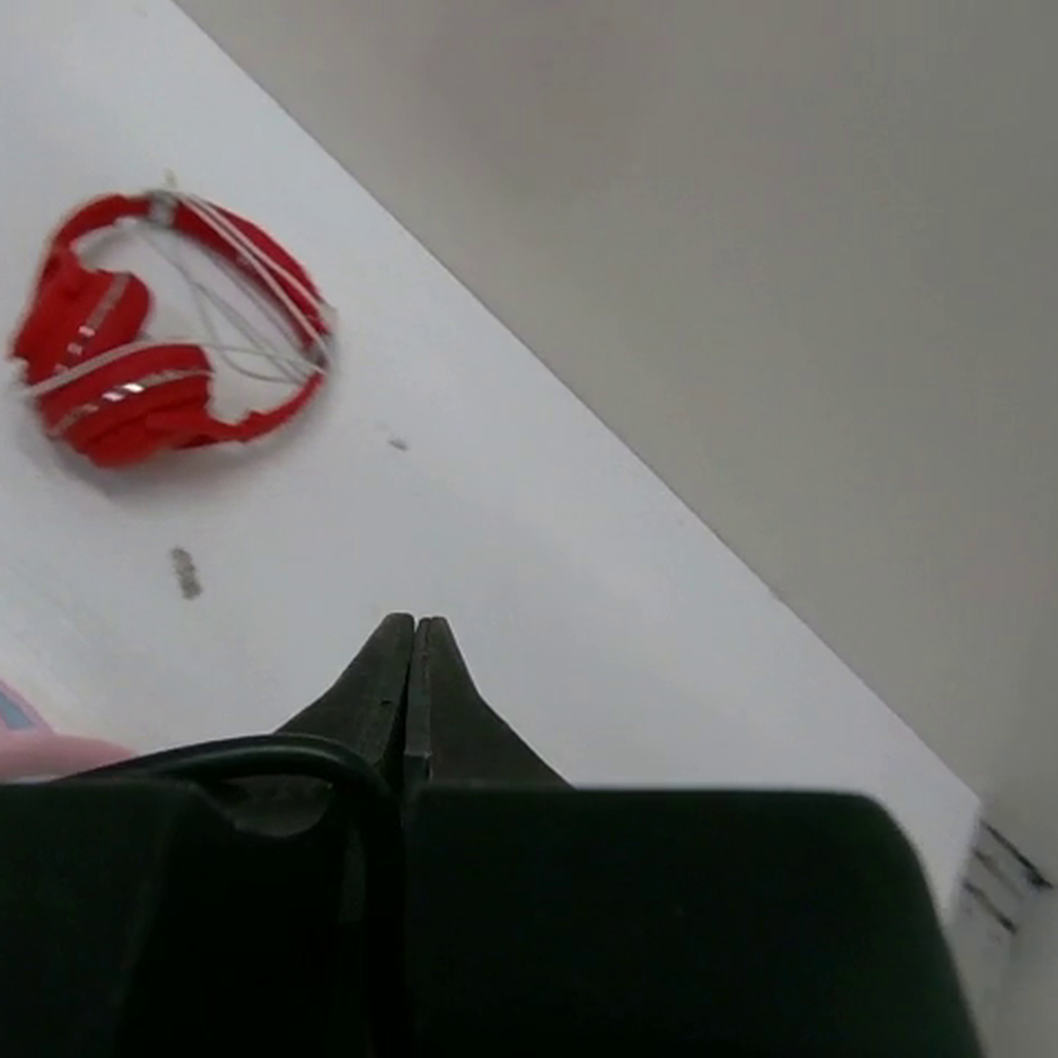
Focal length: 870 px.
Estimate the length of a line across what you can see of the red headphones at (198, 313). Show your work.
Physical size ≈ 18.7 cm
Opposite edges: (13, 351), (316, 290)
Size in the image = √((316 − 13)² + (351 − 290)²) = 309 px
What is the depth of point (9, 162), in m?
0.545
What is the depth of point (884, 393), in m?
0.505
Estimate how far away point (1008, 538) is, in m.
0.518
